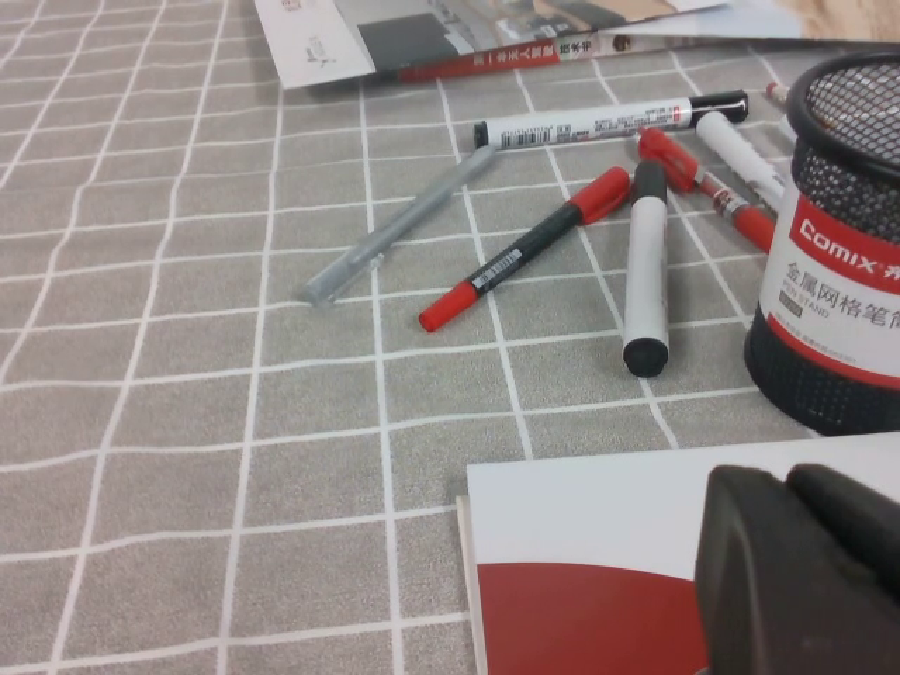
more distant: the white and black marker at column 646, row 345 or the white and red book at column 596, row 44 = the white and red book
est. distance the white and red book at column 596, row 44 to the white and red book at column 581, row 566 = 38 cm
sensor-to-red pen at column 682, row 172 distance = 41 cm
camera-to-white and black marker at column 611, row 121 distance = 45 cm
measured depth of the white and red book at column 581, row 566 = 25 cm
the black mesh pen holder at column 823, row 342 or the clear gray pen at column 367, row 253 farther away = the clear gray pen
